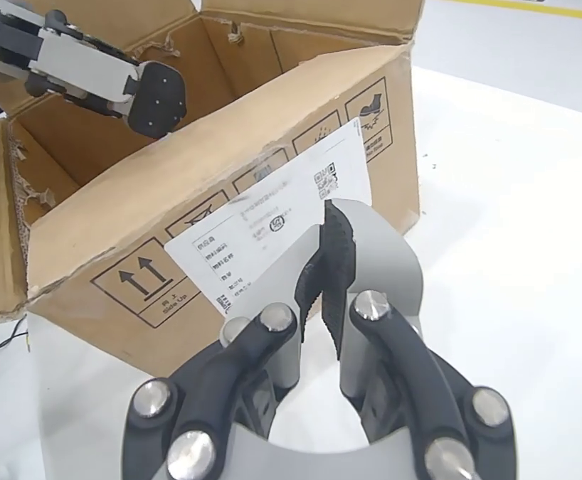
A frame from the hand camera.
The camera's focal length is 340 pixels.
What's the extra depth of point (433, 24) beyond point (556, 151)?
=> roughly 61 in
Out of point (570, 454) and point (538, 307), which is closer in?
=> point (570, 454)
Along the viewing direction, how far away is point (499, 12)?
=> roughly 67 in
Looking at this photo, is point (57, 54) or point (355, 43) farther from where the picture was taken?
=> point (355, 43)
